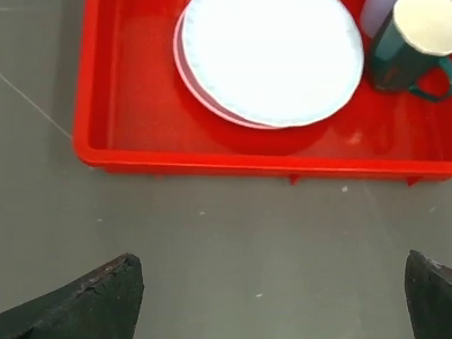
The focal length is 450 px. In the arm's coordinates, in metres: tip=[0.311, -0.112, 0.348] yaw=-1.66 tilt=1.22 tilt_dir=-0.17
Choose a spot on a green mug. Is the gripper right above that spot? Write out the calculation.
Green mug: at (426, 28)
Spot straight below the gripper: (203, 330)
Gap right in the image ≈ 0.209 m
Gap up in the image ≈ 0.303 m
Image right, in the arm's axes = (cos(yaw), sin(yaw)) = (cos(-1.66), sin(-1.66)) = (-0.089, -0.996)
Image up, in the arm's axes = (-sin(yaw), cos(yaw)) = (0.996, -0.089)
Move = gap right × image right + gap up × image up = 0.209 × (-0.089, -0.996) + 0.303 × (0.996, -0.089) = (0.283, -0.235) m
New position = tip + move = (0.311, -0.112) + (0.283, -0.235) = (0.594, -0.347) m
Distance to move = √(0.283² + (-0.235)²) = 0.368 m
Lined up (within 0.02 m)? 0.368 ≥ 0.02, so no
